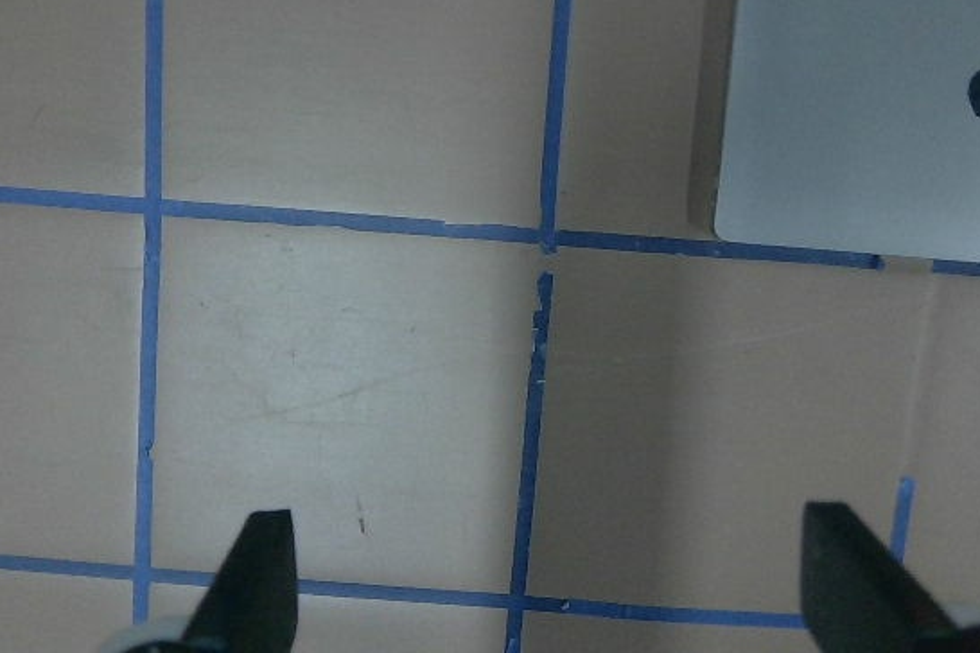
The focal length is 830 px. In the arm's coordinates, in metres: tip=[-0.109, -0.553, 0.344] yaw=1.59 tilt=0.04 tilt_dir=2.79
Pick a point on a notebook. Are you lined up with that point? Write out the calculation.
Notebook: pixel (887, 101)
Spot straight below the gripper: (496, 272)
Offset right in the image ~ 0.234 m
Offset up in the image ~ 0.101 m
Image right, in the arm's axes = (cos(yaw), sin(yaw)) = (cos(1.59), sin(1.59)) = (-0.019, 1.000)
Image up, in the arm's axes = (-sin(yaw), cos(yaw)) = (-1.000, -0.019)
Move = offset right * image right + offset up * image up = 0.234 * (-0.019, 1.000) + 0.101 * (-1.000, -0.019) = (-0.105, 0.232) m
New position = tip + move = (-0.109, -0.553) + (-0.105, 0.232) = (-0.214, -0.321) m
Length of the move = sqrt((-0.105)**2 + 0.232**2) = 0.255 m
Lined up (within 0.02 m)? 0.255 >= 0.02, so no
